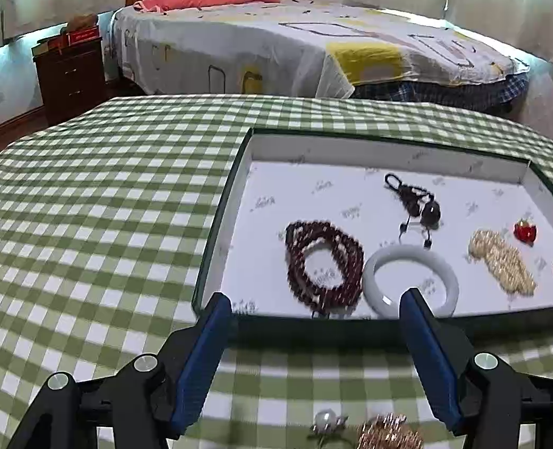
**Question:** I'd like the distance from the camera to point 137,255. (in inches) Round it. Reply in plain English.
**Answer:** The camera sees point 137,255 at a depth of 9 inches.

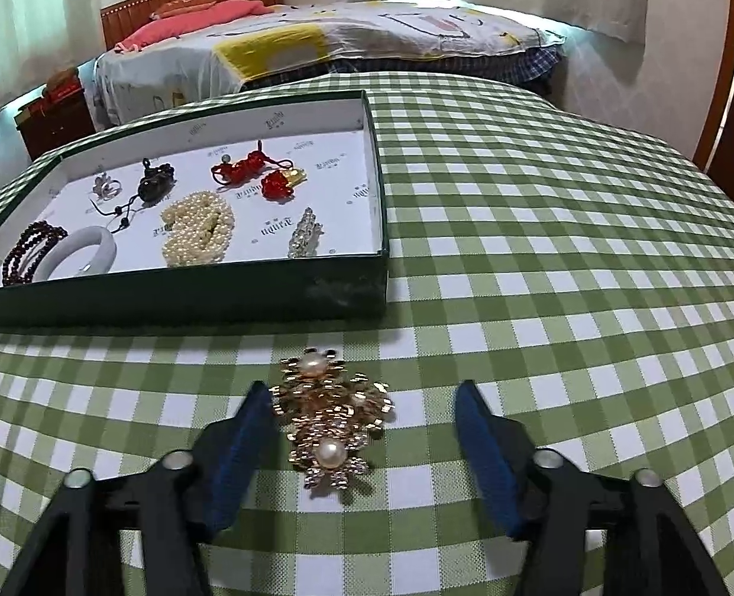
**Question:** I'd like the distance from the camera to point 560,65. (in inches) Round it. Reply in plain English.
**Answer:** The camera sees point 560,65 at a depth of 48 inches.

